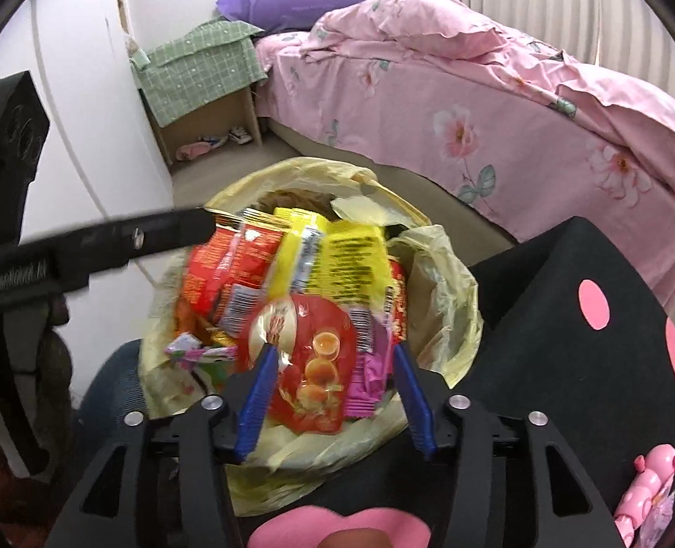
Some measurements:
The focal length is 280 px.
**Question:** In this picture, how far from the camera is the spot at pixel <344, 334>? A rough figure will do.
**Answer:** Maybe 15 cm.

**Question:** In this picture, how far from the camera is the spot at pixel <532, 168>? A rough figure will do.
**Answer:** Estimated at 34 cm.

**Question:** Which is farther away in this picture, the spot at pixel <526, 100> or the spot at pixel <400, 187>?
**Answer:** It's the spot at pixel <400, 187>.

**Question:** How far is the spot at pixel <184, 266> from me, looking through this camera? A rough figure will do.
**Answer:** It's 20 cm away.

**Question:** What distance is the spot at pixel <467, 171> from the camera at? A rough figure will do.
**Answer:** The depth is 48 cm.

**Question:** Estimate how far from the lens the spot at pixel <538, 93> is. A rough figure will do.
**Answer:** 27 cm from the camera.

